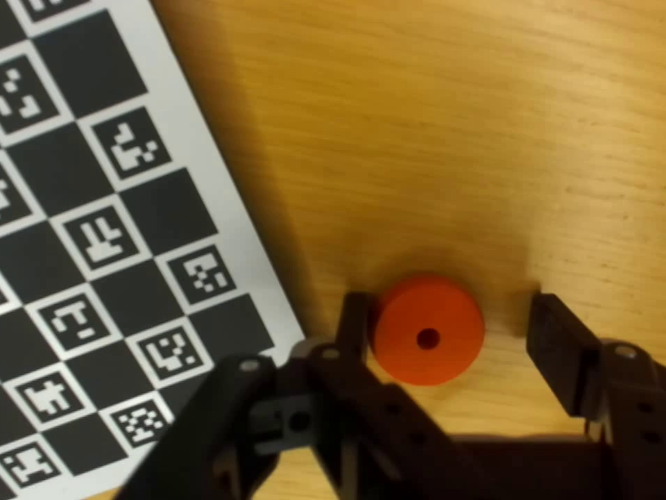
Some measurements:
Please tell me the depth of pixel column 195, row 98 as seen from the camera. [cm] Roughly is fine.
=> 13
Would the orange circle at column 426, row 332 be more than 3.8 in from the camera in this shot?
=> yep
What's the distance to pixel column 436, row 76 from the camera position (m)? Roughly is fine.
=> 0.15
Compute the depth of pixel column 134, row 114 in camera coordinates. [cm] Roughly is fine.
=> 13
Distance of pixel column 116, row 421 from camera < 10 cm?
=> nope
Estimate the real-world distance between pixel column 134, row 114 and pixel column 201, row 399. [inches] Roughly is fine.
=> 3
